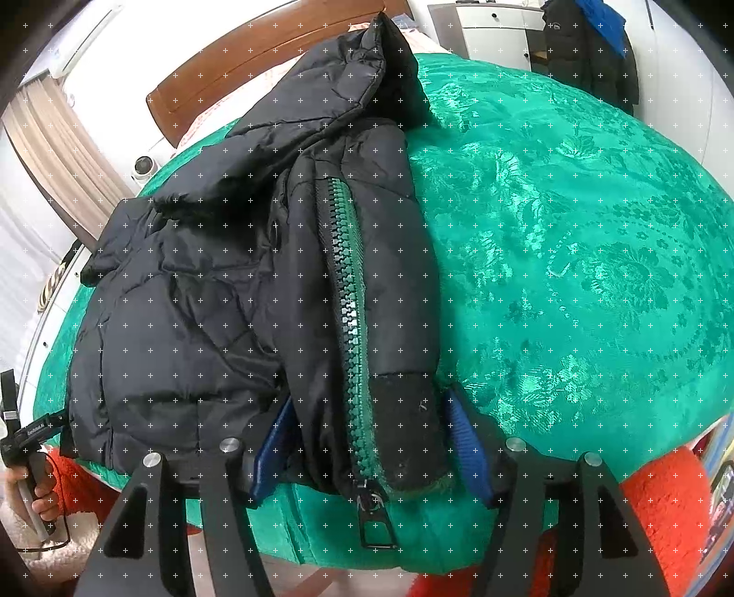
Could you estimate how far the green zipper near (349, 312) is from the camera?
It's 105 millimetres away.
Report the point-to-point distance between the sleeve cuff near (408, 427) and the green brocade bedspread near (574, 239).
Estimated: 146 millimetres.
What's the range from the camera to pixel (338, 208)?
Depth: 120 millimetres.
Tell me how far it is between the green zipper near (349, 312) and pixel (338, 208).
I get 50 millimetres.
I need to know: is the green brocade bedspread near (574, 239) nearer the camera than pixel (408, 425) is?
No
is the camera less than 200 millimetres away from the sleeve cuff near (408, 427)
Yes
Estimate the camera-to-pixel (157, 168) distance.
Its depth is about 1531 millimetres.
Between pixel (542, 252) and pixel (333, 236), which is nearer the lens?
Pixel (333, 236), by the look of it.
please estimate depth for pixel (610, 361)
About 98 millimetres.
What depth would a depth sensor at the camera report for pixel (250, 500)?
Its depth is about 59 millimetres.
